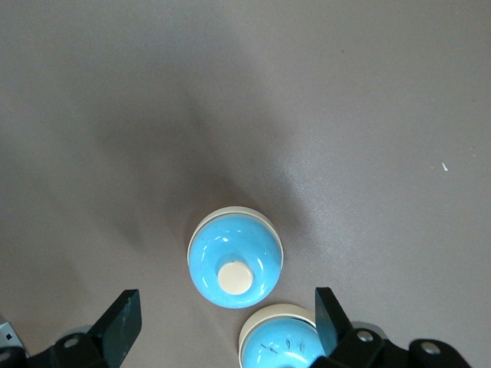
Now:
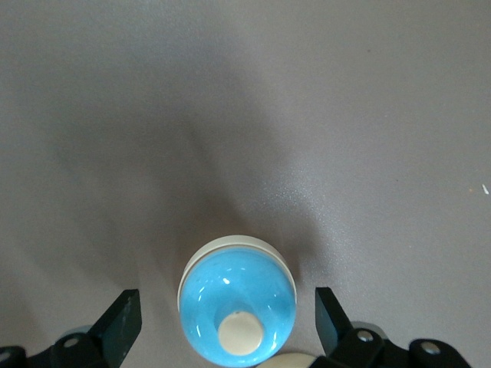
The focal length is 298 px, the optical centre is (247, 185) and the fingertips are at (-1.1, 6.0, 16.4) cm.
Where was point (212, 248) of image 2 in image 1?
[215, 215]
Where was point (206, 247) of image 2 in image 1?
[211, 215]
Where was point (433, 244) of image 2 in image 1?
[400, 214]
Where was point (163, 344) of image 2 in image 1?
[177, 295]
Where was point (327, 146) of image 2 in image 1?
[309, 132]
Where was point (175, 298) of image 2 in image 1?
[185, 256]
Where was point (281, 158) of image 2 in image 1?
[272, 143]
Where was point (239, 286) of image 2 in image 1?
[235, 243]
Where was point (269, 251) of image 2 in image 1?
[261, 219]
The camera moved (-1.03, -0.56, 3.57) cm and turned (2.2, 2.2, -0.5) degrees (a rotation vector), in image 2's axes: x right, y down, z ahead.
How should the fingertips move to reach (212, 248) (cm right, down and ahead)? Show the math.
Match in image 1: (215, 215)
Lens distortion: small
Without the rotation = (215, 215) rotated by (-2.2, -2.2, 0.5) degrees = (203, 226)
Disparity in y = 226 - 248 = -22 px
Pixels from centre = 226 - 185 = 41 px
Depth = (focal length * move down - pixels from centre * move ahead) / disparity = (298 * (-0.56) - 41 * 3.57) / (-22) = (-166.88 - 146.37) / (-22) = -313.25 / (-22) = 14.2 cm
Right of the camera = (x - centre x) * depth / focal length = (212 - 247) * 14.2 / 298 = -1.7 cm
Down from the camera = (y - centre y) * depth / focal length = (248 - 185) * 14.2 / 298 = 3.0 cm
Offset = (right, down, depth) - fingertips = (-1.7, 3.0, 14.2) - (-1.1, 6.0, 16.4) = (-0.6, -3.0, -2.2) cm
Would the fingertips close on that exact spot? no
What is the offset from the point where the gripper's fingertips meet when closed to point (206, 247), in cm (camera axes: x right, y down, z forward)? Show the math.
Match in image 1: (211, 215)
Lens distortion: small
Without the rotation = (211, 215) rotated by (-2.2, -2.2, 0.5) degrees = (199, 226)
Disparity in y = 226 - 247 = -21 px
Pixels from centre = 226 - 185 = 41 px
Depth = (focal length * move down - pixels from centre * move ahead) / disparity = (298 * (-0.56) - 41 * 3.57) / (-21) = (-166.88 - 146.37) / (-21) = -313.25 / (-21) = 14.9 cm
Right of the camera = (x - centre x) * depth / focal length = (206 - 247) * 14.9 / 298 = -2.0 cm
Down from the camera = (y - centre y) * depth / focal length = (247 - 185) * 14.9 / 298 = 3.1 cm
Offset = (right, down, depth) - fingertips = (-2.0, 3.1, 14.9) - (-1.1, 6.0, 16.4) = (-0.9, -2.9, -1.5) cm
Would the fingertips close on that exact spot? no
